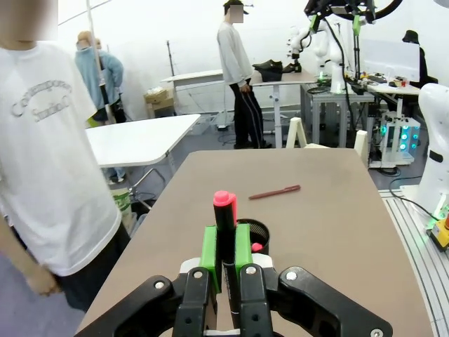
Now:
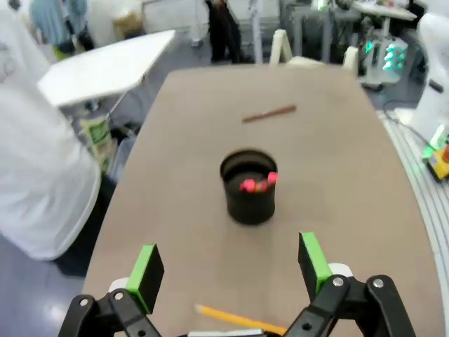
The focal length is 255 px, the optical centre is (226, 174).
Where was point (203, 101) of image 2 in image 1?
[218, 179]
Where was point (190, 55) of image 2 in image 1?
[214, 140]
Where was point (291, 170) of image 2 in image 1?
[290, 241]
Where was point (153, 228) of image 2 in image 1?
hidden
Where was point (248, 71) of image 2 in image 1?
[262, 152]
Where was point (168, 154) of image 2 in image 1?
[180, 221]
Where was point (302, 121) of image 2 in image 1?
[305, 199]
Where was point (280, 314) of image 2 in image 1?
out of view
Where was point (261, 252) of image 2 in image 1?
hidden
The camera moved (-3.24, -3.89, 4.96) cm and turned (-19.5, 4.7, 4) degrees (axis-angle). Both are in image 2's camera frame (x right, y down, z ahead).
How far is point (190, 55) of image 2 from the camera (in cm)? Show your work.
Same point in image 1: (214, 140)
Lens distortion: too large to triangulate
Depth by eye ~ 311.2 cm
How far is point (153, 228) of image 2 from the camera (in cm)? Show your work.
Same point in image 1: hidden, so can't triangulate
Depth by eye ~ 43.0 cm
